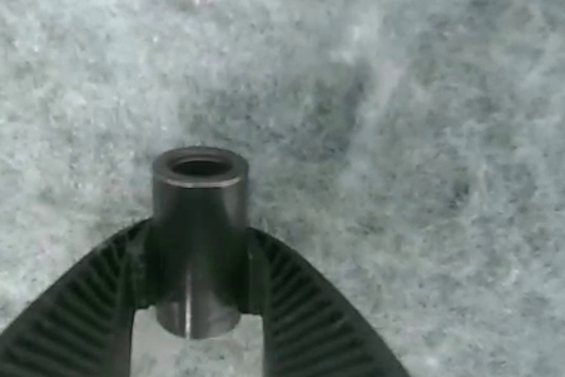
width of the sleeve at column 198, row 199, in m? 0.019 m
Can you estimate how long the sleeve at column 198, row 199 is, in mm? 39 mm
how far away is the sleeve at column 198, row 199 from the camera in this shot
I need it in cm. 10.7 cm
